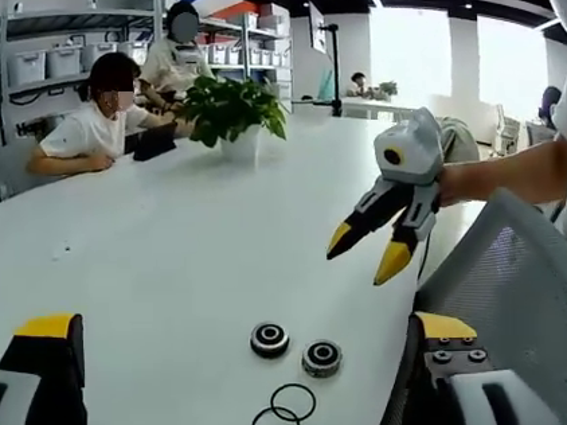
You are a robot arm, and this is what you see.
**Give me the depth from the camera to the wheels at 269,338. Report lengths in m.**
About 0.291 m.

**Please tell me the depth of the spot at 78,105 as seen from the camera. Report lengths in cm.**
About 209.1 cm.

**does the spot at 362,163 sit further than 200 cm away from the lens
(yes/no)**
No.

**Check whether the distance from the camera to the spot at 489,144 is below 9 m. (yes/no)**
Yes.

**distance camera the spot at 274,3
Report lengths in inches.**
About 162.6 in.

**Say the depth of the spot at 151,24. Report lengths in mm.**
About 2315 mm.

